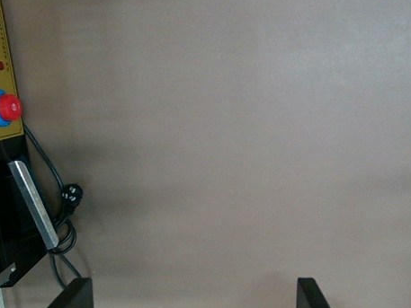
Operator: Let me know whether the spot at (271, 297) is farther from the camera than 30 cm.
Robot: Yep
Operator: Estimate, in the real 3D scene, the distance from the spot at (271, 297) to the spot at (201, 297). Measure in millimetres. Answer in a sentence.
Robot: Measured in 3D, the distance from the spot at (271, 297) to the spot at (201, 297) is 137 mm.
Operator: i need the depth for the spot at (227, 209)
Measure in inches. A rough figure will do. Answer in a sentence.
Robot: The spot at (227, 209) lies at roughly 25 in from the camera.
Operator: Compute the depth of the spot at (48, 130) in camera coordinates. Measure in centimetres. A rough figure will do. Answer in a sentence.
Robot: The spot at (48, 130) has a depth from the camera of 62 cm.
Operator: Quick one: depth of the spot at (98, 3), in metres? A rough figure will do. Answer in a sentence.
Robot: In camera coordinates, the spot at (98, 3) has a depth of 0.58 m.
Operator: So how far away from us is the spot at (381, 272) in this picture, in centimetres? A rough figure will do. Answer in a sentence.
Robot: The spot at (381, 272) lies at roughly 64 cm from the camera.
